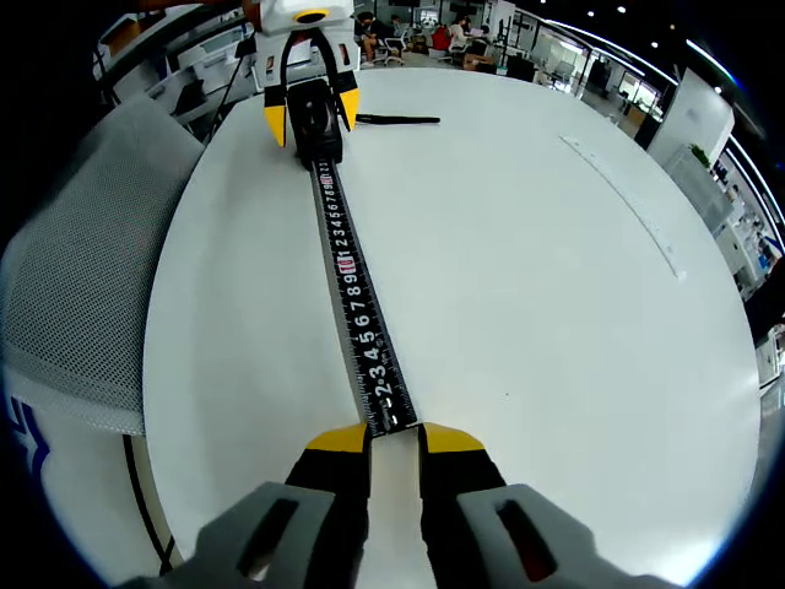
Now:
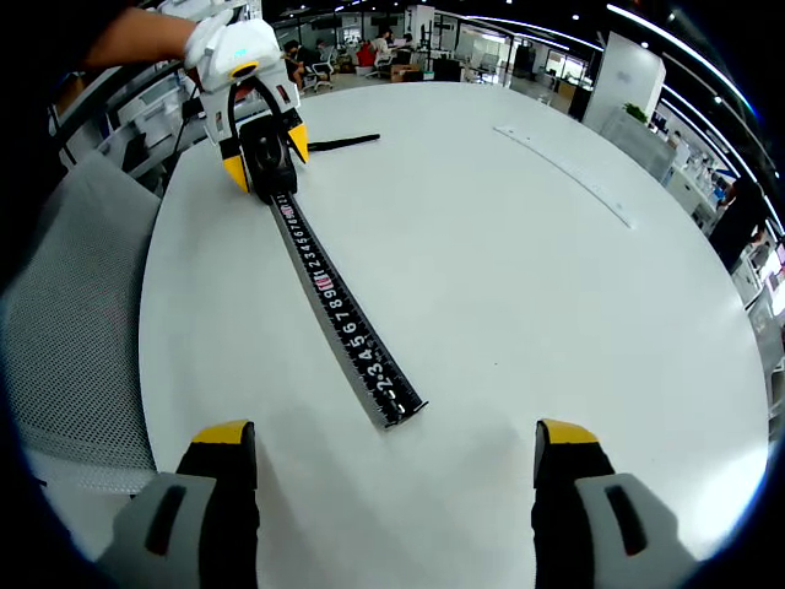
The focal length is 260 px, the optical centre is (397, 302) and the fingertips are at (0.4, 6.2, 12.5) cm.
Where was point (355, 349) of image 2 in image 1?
[362, 345]
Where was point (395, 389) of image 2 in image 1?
[393, 399]
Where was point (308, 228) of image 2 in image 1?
[344, 203]
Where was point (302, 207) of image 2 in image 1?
[342, 180]
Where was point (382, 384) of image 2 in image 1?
[380, 389]
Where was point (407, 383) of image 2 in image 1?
[407, 396]
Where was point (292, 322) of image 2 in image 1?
[306, 300]
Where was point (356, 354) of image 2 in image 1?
[362, 350]
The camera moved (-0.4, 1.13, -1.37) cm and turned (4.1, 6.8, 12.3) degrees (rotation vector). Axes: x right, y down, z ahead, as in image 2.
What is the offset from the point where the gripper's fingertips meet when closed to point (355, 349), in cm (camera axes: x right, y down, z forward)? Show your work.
In image 1: (362, 345)
Lens distortion: small
Without the rotation = (362, 345) rotated by (-4.1, -6.8, -12.3) degrees = (342, 376)
Disparity in y = 376 - 349 = 27 px
Pixels from centre = 376 - 302 = 74 px
Depth = (focal length · move down - pixels from centre · move ahead) / disparity = (260 · 1.13 - 74 · (-1.37)) / 27 = (293.8 - (-101.38)) / 27 = 395.18 / 27 = 14.6 cm
Right of the camera = (x - centre x) · depth / focal length = (355 - 397) · 14.6 / 260 = -2.4 cm
Down from the camera = (y - centre y) · depth / focal length = (349 - 302) · 14.6 / 260 = 2.6 cm
Offset = (right, down, depth) - fingertips = (-2.4, 2.6, 14.6) - (0.4, 6.2, 12.5) = (-2.8, -3.6, 2.1) cm
Is that point where the fingertips would close? no
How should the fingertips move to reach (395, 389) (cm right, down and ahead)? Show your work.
In image 1: (393, 399)
Lens distortion: small
Without the rotation = (393, 399) rotated by (-4.1, -6.8, -12.3) degrees = (385, 423)
Disparity in y = 423 - 389 = 34 px
Pixels from centre = 423 - 302 = 121 px
Depth = (focal length · move down - pixels from centre · move ahead) / disparity = (260 · 1.13 - 121 · (-1.37)) / 34 = (293.8 - (-165.77)) / 34 = 459.57 / 34 = 13.5 cm
Right of the camera ≈ -0.1 cm
Down from the camera ≈ 4.7 cm
Offset = (right, down, depth) - fingertips = (-0.1, 4.7, 13.5) - (0.4, 6.2, 12.5) = (-0.5, -1.5, 1.0) cm
Is that point where the fingertips would close? maybe
